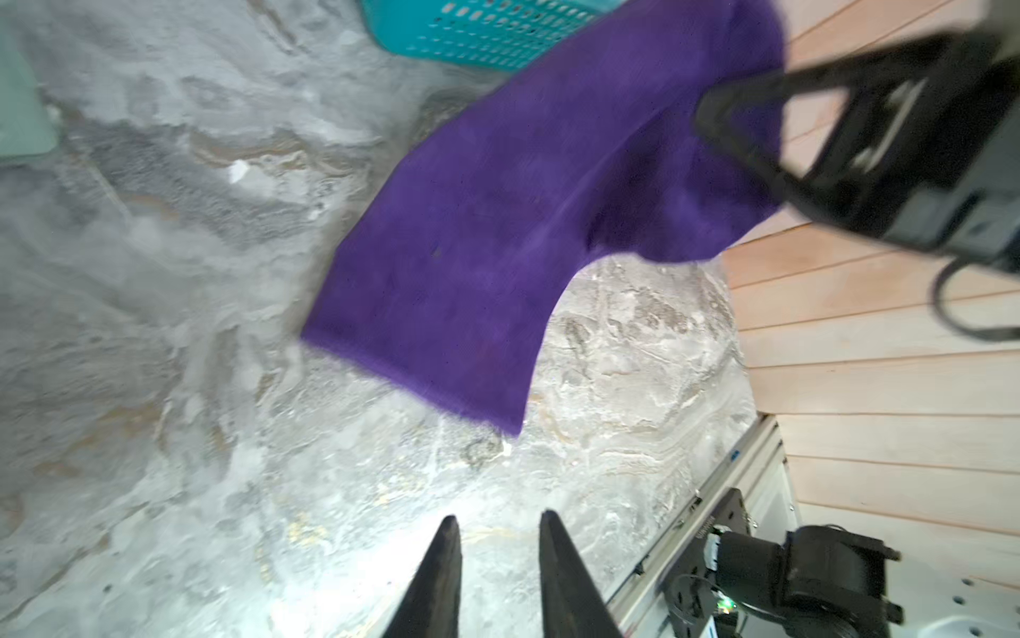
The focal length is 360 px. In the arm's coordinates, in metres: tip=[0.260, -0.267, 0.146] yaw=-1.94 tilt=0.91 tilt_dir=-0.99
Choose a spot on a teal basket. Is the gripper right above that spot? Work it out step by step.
Teal basket: at (497, 34)
Spot straight below the gripper: (350, 476)
Error right in the picture ≈ 0.057 m
Error up in the picture ≈ 0.270 m
Picture right, in the arm's axes = (cos(yaw), sin(yaw)) = (cos(-1.94), sin(-1.94)) = (-0.361, -0.933)
Picture up, in the arm's axes = (-sin(yaw), cos(yaw)) = (0.933, -0.361)
Move = error right × picture right + error up × picture up = 0.057 × (-0.361, -0.933) + 0.270 × (0.933, -0.361) = (0.231, -0.151) m
Target = tip + move = (0.260, -0.267) + (0.231, -0.151) = (0.491, -0.418) m
Distance to move = √(0.231² + (-0.151)²) = 0.276 m
Lined up (within 0.02 m)? 0.276 ≥ 0.02, so no
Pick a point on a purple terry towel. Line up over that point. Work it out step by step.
Purple terry towel: at (571, 171)
Spot straight below the gripper: (350, 476)
Error right in the picture ≈ 0.074 m
Error up in the picture ≈ 0.150 m
Picture right, in the arm's axes = (cos(yaw), sin(yaw)) = (cos(-1.94), sin(-1.94)) = (-0.361, -0.933)
Picture up, in the arm's axes = (-sin(yaw), cos(yaw)) = (0.933, -0.361)
Move = error right × picture right + error up × picture up = 0.074 × (-0.361, -0.933) + 0.150 × (0.933, -0.361) = (0.113, -0.123) m
Target = tip + move = (0.260, -0.267) + (0.113, -0.123) = (0.373, -0.390) m
Distance to move = √(0.113² + (-0.123)²) = 0.167 m
Lined up before moving (within 0.02 m)? 0.167 ≥ 0.02, so no
